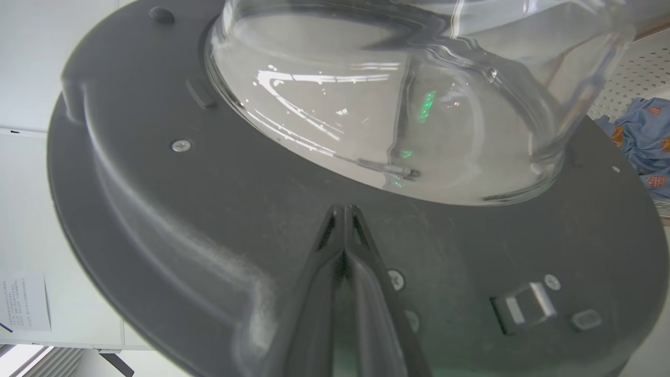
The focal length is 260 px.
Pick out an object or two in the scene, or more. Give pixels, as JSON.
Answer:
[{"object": "glass bowl", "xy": [392, 105]}]

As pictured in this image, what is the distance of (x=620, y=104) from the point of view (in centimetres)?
34.2
